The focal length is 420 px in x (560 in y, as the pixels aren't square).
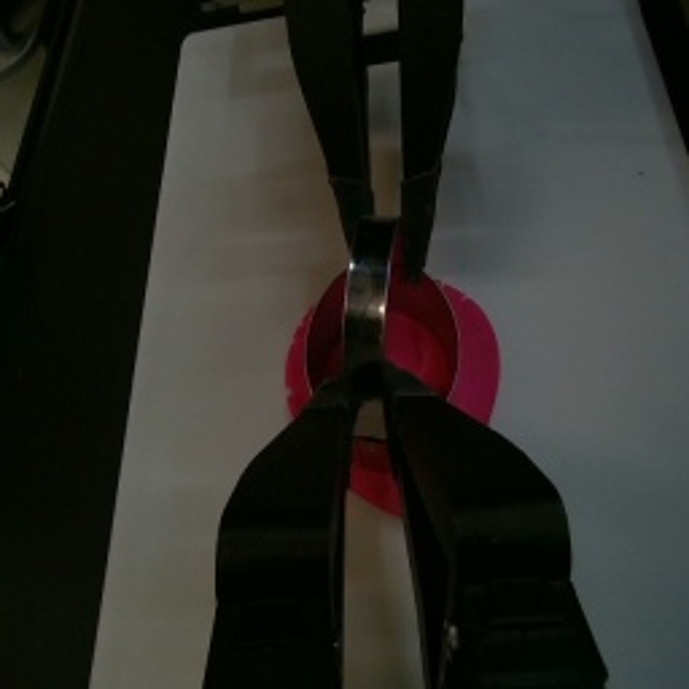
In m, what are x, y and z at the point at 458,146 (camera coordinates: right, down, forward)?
(0.060, -0.077, 0.216)

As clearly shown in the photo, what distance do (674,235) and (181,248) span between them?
0.236 m

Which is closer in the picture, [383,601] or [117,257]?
[383,601]

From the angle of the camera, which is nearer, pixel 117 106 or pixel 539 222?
pixel 539 222

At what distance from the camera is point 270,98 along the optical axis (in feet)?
0.804

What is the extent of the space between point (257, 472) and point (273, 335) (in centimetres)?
11.8

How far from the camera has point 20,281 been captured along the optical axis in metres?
0.233

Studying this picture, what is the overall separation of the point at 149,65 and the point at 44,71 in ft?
0.258

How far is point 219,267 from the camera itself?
0.215 metres

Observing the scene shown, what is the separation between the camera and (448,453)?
0.089 meters

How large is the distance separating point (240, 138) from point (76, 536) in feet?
0.565

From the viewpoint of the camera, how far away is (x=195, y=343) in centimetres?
20.5

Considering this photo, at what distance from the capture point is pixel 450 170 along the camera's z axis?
0.212 meters

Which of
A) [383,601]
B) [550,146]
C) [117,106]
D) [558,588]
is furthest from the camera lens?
[117,106]

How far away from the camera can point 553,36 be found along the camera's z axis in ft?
0.747

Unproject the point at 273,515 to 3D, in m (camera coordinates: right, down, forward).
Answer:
(-0.012, 0.022, 0.073)

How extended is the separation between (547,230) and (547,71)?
0.246 ft

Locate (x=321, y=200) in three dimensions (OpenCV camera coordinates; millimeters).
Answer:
(-11, -56, 218)

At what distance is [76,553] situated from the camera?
0.183m

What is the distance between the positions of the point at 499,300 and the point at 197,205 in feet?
0.527

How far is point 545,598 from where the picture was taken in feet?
0.227

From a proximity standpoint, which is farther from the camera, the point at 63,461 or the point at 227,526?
the point at 63,461

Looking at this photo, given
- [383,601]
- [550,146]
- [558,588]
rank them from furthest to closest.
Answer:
1. [550,146]
2. [383,601]
3. [558,588]
